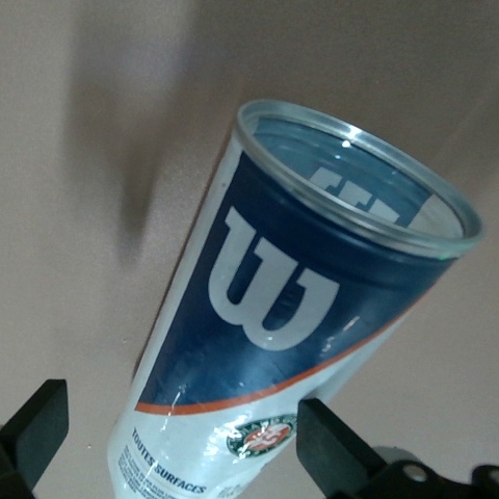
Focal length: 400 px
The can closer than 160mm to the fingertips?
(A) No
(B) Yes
B
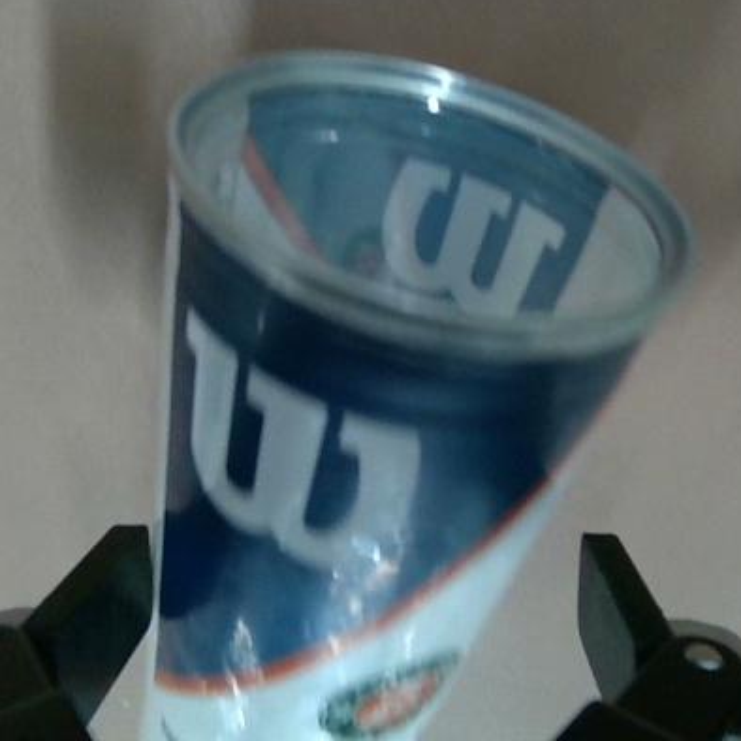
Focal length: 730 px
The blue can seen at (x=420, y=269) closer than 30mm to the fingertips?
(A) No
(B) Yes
A
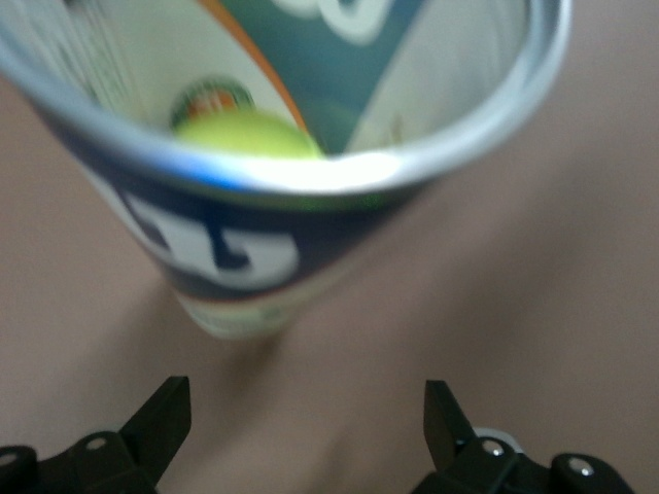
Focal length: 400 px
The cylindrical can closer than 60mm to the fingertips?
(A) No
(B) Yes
A
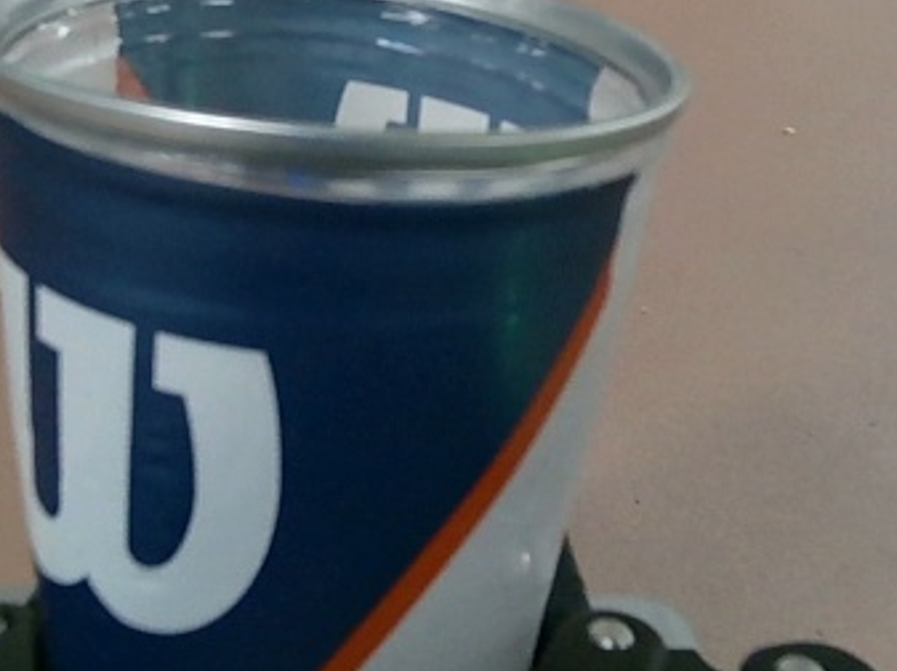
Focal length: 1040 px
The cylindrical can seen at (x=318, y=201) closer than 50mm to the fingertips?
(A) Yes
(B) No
B
